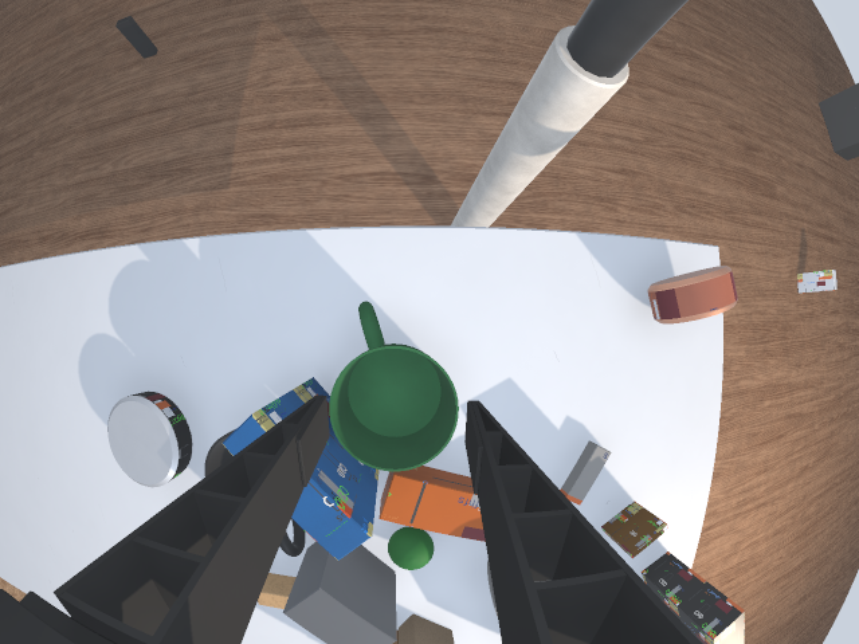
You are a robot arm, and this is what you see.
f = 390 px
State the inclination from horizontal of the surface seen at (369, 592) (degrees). 90
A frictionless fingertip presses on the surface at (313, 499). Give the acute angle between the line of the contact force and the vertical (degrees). 0
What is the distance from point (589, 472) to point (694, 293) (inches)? 7
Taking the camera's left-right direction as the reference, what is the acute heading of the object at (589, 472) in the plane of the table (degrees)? 61
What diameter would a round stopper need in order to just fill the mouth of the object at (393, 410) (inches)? 3
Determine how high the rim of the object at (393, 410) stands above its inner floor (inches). 3
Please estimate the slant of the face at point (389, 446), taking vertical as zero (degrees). 2
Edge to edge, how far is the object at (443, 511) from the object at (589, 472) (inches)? 2
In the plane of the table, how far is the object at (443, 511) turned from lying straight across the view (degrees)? 17
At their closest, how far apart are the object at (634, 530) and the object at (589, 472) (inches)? 2
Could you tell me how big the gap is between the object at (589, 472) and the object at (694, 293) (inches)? 5
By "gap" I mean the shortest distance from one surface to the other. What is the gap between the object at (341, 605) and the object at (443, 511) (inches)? 2
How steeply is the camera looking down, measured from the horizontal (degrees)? 85
